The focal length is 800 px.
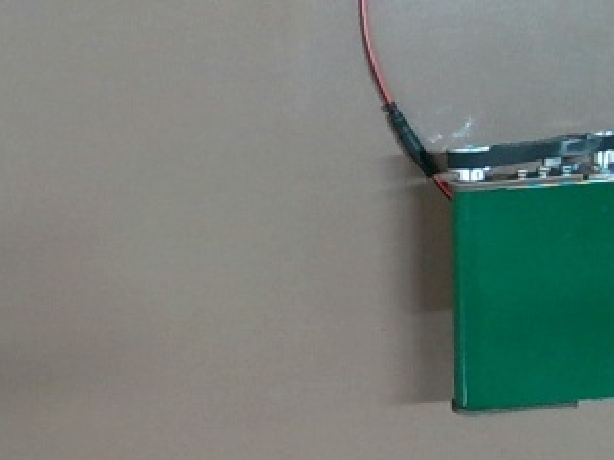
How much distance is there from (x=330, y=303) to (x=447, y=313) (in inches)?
3.47

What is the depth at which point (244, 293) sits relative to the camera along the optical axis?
22.94 inches

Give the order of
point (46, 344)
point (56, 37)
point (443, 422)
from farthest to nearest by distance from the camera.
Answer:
point (443, 422) → point (46, 344) → point (56, 37)

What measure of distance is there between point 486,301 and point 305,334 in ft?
0.440

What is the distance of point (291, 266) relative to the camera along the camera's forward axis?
58.4 centimetres

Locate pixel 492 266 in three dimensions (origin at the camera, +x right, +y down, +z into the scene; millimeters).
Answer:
(118, 24, 534)

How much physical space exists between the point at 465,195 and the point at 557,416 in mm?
222

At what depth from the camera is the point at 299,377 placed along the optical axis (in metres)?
0.601

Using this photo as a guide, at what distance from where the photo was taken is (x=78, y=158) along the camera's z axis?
0.546 m

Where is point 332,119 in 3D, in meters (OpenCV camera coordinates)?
(0.016, -0.077, 0.569)

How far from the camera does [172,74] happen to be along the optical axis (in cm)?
54.6

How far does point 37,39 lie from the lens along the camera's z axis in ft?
1.728

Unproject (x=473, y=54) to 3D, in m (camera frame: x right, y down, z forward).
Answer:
(0.114, -0.122, 0.575)

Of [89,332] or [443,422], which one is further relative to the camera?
[443,422]

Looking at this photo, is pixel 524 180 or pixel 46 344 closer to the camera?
pixel 524 180

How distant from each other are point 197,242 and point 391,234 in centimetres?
14.1

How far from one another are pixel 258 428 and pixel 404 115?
0.256m

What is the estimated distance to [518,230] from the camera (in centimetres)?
53.0

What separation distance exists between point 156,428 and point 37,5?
320mm

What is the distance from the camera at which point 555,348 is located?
548mm

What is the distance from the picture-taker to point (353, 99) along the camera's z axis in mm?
568

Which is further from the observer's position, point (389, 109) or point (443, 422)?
point (443, 422)

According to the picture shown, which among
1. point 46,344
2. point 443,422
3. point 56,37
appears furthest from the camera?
point 443,422
